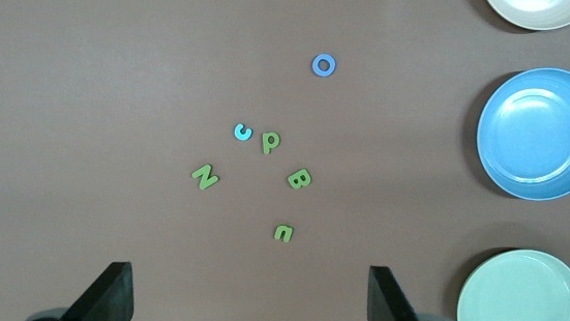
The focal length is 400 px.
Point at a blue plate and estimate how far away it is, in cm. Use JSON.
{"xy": [540, 128], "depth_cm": 60.9}
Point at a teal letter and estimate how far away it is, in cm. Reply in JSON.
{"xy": [203, 173], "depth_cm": 61.4}
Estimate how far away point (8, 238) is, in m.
0.621
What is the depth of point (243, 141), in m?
0.613
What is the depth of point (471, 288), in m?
0.623
